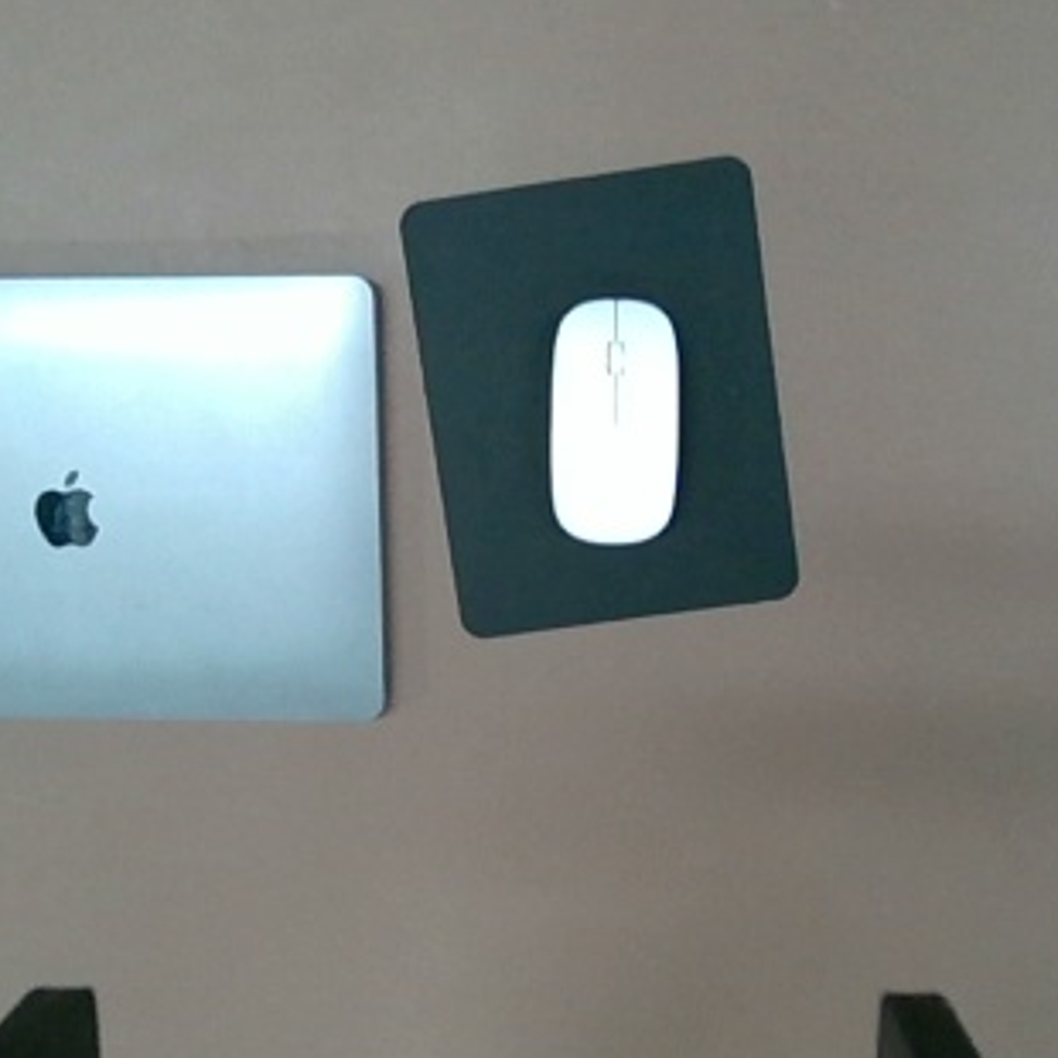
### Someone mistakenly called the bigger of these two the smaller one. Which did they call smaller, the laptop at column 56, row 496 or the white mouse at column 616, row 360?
the laptop

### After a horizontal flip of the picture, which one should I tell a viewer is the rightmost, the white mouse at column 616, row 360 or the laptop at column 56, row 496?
the laptop

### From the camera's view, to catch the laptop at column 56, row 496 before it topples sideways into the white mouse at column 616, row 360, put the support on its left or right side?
right

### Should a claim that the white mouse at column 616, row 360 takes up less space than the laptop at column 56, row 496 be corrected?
no

